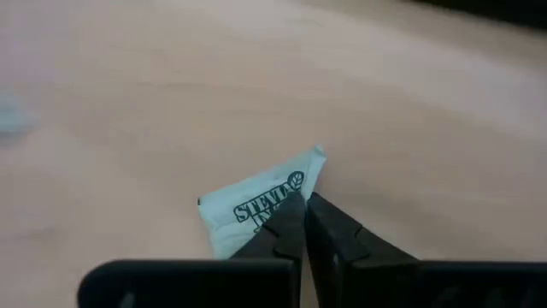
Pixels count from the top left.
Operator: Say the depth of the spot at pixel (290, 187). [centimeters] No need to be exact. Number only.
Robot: 11
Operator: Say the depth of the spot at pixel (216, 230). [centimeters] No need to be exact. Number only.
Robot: 11
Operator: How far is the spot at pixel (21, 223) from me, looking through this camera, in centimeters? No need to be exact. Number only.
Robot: 13
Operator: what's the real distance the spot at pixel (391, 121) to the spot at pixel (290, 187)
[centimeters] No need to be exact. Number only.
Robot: 6
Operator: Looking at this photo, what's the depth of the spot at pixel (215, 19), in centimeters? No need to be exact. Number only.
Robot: 18
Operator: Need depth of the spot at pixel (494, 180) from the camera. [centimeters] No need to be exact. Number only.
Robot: 11
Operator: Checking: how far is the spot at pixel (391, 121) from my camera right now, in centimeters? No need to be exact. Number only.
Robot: 13
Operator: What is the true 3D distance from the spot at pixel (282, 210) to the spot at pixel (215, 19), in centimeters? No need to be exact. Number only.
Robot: 15
